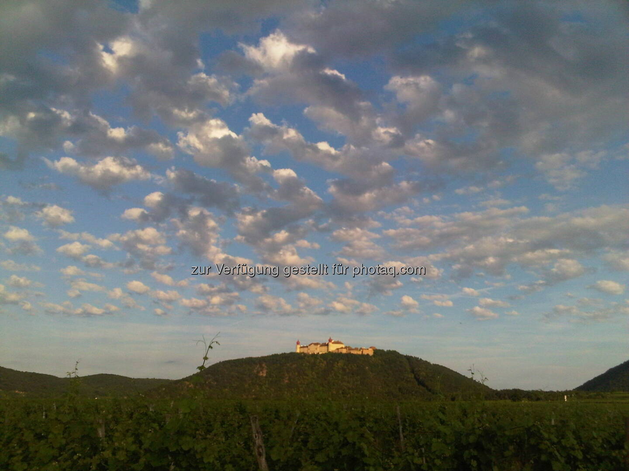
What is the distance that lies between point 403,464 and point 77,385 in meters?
8.07

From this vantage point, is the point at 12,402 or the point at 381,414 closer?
the point at 381,414

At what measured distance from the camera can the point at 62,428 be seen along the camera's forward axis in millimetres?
7031

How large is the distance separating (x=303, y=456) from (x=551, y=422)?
15.5 feet

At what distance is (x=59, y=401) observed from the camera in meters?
14.0

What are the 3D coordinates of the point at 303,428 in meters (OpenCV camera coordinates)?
(-0.29, 5.05, 11.05)

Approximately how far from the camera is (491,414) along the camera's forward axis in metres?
9.35

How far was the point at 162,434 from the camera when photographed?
5.73 m

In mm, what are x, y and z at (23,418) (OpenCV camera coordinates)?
(-7409, 4652, 10789)

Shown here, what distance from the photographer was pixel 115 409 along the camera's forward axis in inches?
500

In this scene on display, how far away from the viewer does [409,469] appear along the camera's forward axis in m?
5.87

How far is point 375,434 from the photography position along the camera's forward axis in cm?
971

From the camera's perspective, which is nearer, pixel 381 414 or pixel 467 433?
pixel 467 433

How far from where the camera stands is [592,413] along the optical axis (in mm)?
16844

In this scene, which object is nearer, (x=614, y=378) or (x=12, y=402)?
(x=12, y=402)

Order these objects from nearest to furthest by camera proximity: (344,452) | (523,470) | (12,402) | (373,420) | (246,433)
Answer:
(523,470)
(344,452)
(246,433)
(373,420)
(12,402)

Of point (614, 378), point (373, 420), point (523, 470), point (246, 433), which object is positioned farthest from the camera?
point (614, 378)

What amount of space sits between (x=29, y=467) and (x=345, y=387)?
6525cm

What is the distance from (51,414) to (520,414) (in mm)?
13227

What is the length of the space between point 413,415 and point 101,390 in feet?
30.6

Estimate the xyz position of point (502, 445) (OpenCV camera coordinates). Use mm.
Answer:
(2366, 2647, 5348)

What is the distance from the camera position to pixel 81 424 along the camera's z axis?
7.34m

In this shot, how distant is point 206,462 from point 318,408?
23.2ft
